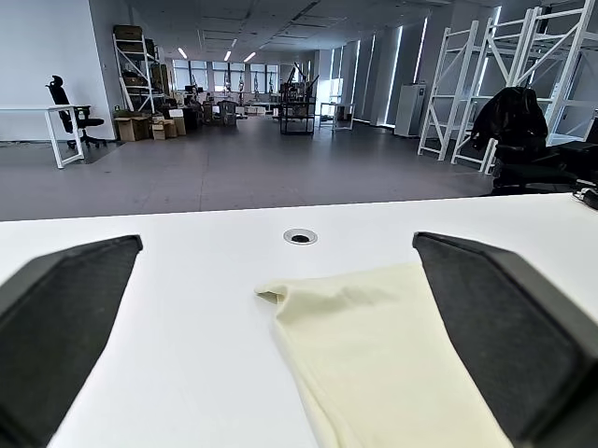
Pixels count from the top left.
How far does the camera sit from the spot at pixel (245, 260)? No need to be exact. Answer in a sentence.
From the lens, the spot at pixel (245, 260) is about 41cm away.
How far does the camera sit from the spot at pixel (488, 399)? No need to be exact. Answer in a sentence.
From the lens, the spot at pixel (488, 399) is about 6cm away.
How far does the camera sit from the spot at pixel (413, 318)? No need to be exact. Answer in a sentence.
From the lens, the spot at pixel (413, 318) is about 32cm away.
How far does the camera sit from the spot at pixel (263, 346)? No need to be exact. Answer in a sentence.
From the lens, the spot at pixel (263, 346) is about 27cm away.
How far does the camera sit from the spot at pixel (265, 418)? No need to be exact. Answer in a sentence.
From the lens, the spot at pixel (265, 418) is about 21cm away.
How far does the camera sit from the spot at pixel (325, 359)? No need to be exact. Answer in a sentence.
From the lens, the spot at pixel (325, 359) is about 26cm away.
